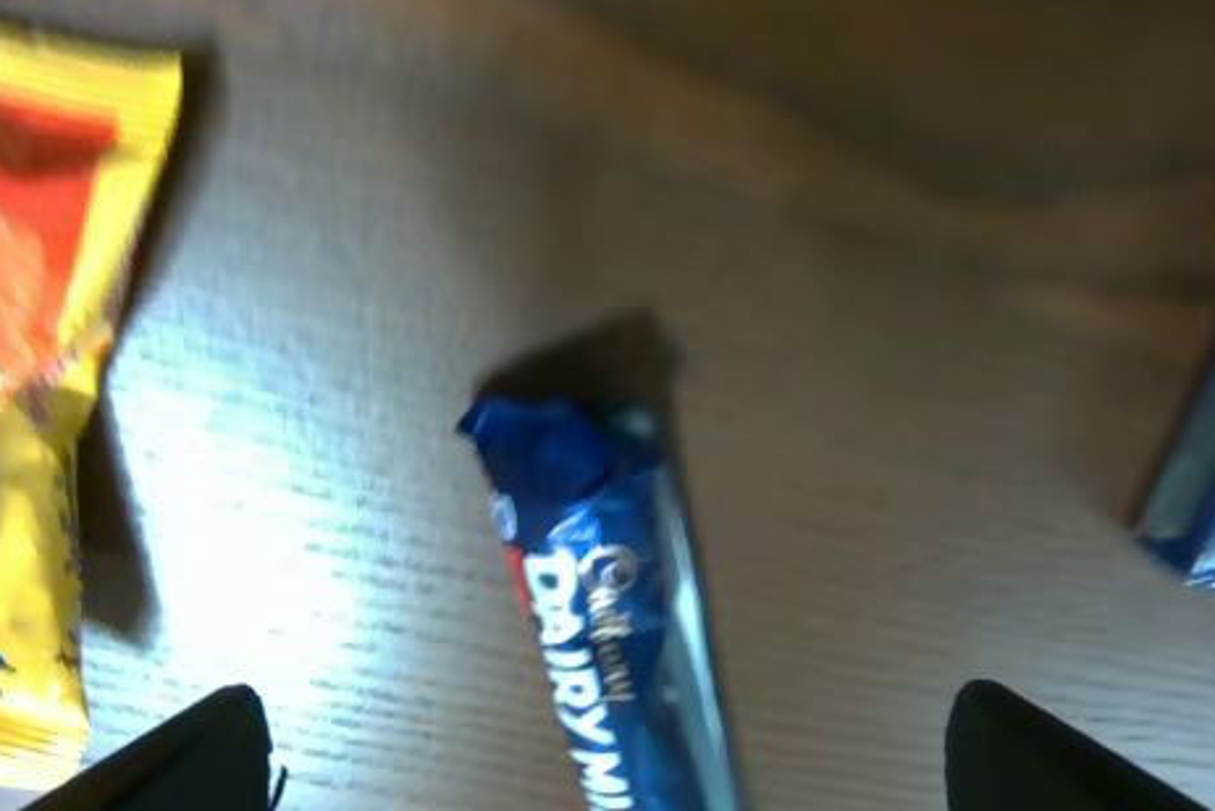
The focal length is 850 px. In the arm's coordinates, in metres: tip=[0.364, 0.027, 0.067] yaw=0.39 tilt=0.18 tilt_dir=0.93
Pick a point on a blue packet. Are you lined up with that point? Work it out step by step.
Blue packet: at (589, 507)
Where the gripper would land: (546, 535)
Error right in the picture ≈ 0.006 m
Error up in the picture ≈ 0.005 m
Picture right, in the arm's axes = (cos(yaw), sin(yaw)) = (cos(0.39), sin(0.39)) = (0.925, 0.380)
Picture up, in the arm's axes = (-sin(yaw), cos(yaw)) = (-0.380, 0.925)
Move = error right × picture right + error up × picture up = 0.006 × (0.925, 0.380) + 0.005 × (-0.380, 0.925) = (0.004, 0.007) m
Goal = tip + move = (0.364, 0.027) + (0.004, 0.007) = (0.368, 0.034) m
Length of the move = √(0.004² + 0.007²) = 0.008 m
Lined up (within 0.02 m)? 0.008 < 0.02, so yes
